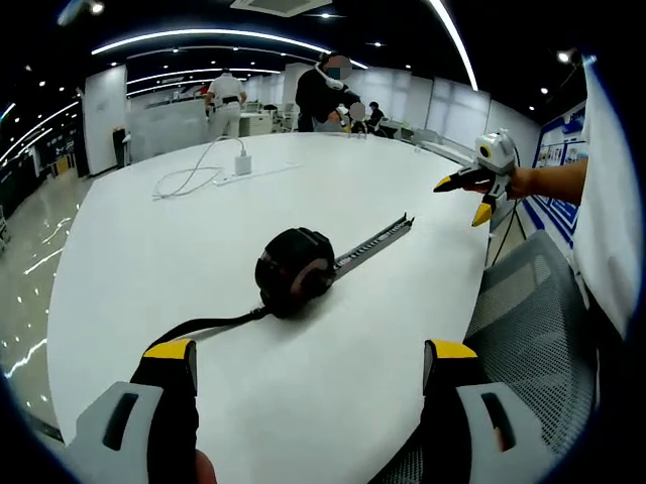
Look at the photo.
The distance between the lens and the surface at x=354, y=228 is 0.39 metres.
From the camera's viewpoint, the farther of the surface at x=242, y=72 and the surface at x=166, y=182 is the surface at x=242, y=72.
From the look of it, the surface at x=375, y=77 is 4.55 metres from the camera.
The surface at x=245, y=348 sits 0.19 metres from the camera.
The surface at x=482, y=125 lies at roughly 3.34 metres from the camera.
The distance between the lens and the surface at x=461, y=138 is 3.88 metres.
